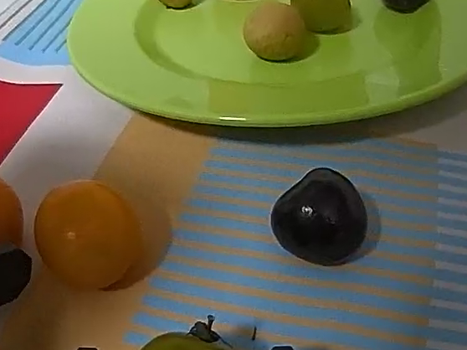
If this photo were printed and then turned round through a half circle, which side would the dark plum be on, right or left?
left

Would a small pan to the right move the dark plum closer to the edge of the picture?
no

